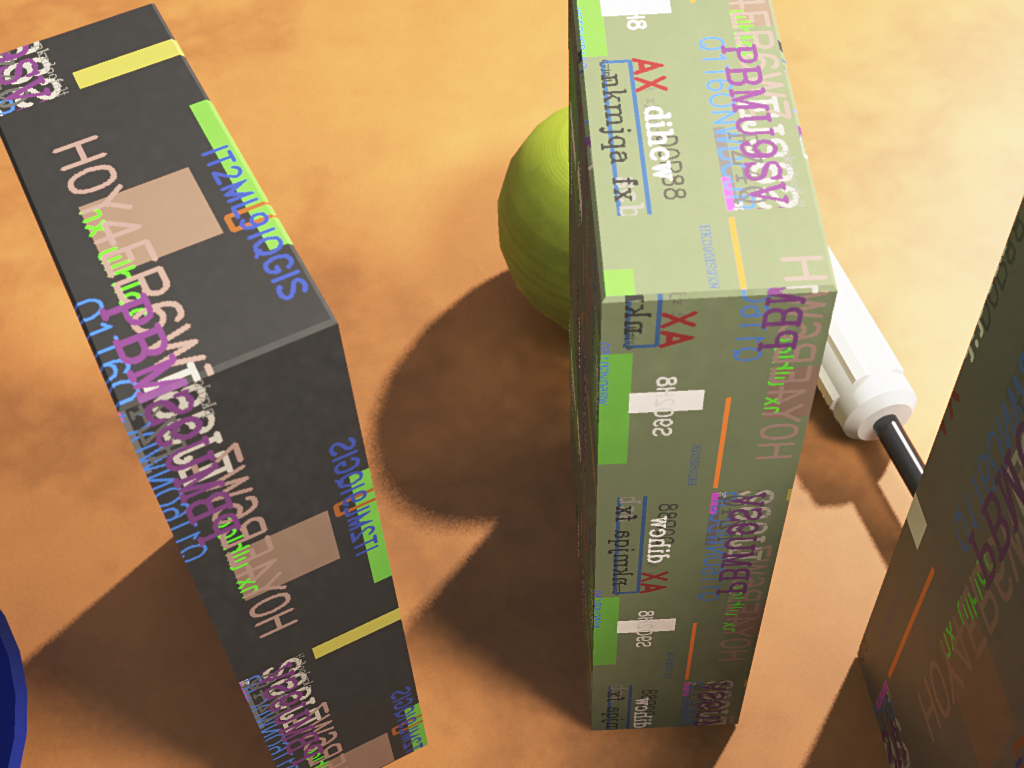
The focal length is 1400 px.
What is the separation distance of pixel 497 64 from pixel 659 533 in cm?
29.1

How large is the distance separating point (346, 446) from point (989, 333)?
0.12 meters

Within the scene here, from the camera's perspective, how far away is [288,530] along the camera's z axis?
269mm

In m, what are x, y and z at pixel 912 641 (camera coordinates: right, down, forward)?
(0.096, 0.061, 0.334)

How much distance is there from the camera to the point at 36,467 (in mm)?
433

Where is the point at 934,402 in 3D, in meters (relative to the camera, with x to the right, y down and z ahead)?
(0.131, 0.006, 0.435)

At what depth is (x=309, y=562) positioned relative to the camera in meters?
0.28

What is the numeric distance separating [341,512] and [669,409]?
6.7 cm

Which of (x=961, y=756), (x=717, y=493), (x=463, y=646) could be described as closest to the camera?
(x=717, y=493)

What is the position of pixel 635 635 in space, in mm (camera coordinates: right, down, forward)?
(29, 59, 330)

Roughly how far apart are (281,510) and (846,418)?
8.19 inches

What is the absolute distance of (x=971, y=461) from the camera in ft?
0.92

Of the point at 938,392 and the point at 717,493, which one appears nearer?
the point at 717,493

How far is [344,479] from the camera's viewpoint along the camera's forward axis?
0.27 m

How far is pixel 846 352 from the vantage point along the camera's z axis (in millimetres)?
417

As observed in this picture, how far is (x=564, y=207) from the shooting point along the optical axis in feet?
1.33

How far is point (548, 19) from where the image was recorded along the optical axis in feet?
1.81

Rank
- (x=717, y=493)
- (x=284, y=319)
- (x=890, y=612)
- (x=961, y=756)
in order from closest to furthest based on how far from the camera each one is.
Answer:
(x=284, y=319) < (x=717, y=493) < (x=961, y=756) < (x=890, y=612)

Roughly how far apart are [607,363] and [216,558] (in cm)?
8.3

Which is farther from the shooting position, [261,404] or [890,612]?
[890,612]

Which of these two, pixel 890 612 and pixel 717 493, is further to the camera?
pixel 890 612

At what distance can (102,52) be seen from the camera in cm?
27.3

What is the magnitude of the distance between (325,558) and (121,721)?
133mm
